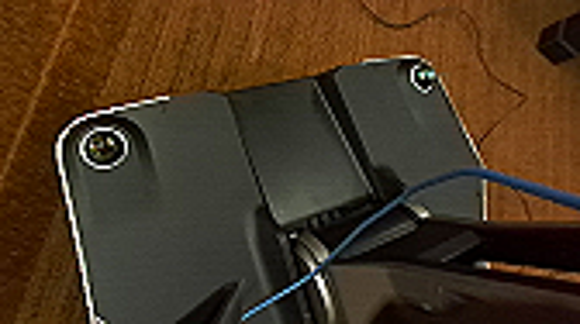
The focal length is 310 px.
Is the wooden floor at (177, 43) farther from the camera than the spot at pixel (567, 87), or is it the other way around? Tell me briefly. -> The spot at pixel (567, 87), by depth.
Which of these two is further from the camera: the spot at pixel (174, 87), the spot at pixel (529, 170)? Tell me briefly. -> Farther: the spot at pixel (529, 170)
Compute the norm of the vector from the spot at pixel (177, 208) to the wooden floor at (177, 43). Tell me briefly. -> Around 50.8 cm.
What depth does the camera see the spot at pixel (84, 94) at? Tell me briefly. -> Looks like 66.7 cm.
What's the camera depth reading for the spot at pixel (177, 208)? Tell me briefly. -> Its depth is about 41.2 cm.
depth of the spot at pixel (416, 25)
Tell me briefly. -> About 108.0 cm from the camera.
